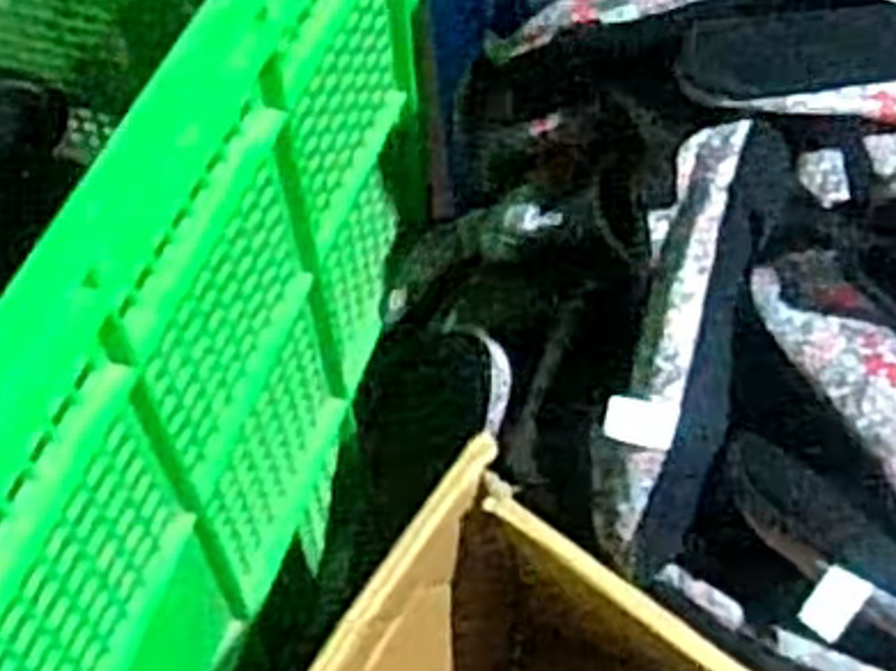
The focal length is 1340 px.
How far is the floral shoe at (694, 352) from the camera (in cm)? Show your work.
Edge pixels: (756, 120), (623, 577)
Real size across the line of sight ~ 24.5 cm
Size in pixels = sqrt((756 - 623)**2 + (577 - 120)**2) = 476 px
Distance from the camera = focal length * real size / size in pixels = 1340 * 24.5 / 476 = 69.0 cm
